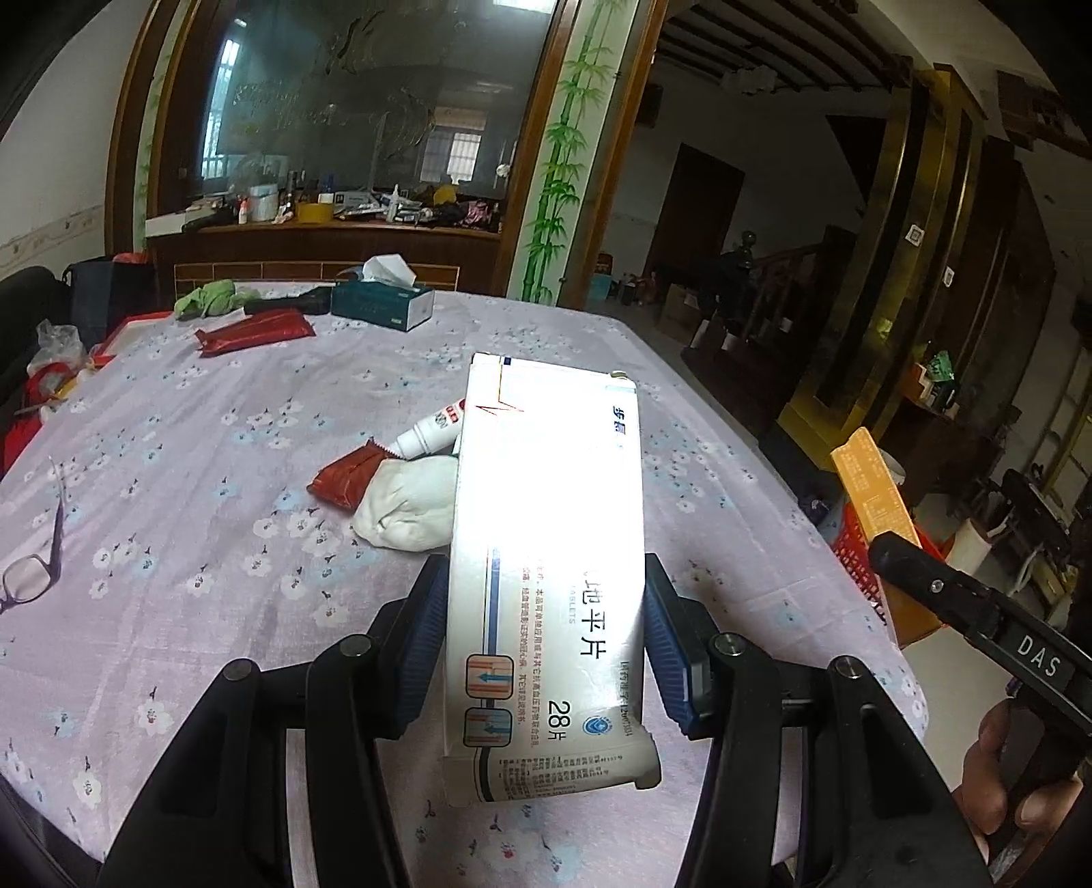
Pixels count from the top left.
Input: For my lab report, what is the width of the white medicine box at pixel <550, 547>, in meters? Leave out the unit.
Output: 0.051
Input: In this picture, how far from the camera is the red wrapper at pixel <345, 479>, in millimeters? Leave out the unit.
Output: 271
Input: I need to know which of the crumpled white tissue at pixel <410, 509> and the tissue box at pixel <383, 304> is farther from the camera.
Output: tissue box
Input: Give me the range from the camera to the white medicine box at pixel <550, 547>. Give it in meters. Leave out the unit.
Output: 0.104
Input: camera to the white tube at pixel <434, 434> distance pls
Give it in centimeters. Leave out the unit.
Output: 32.8
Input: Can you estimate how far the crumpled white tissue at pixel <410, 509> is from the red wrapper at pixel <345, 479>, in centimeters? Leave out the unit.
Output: 6.1
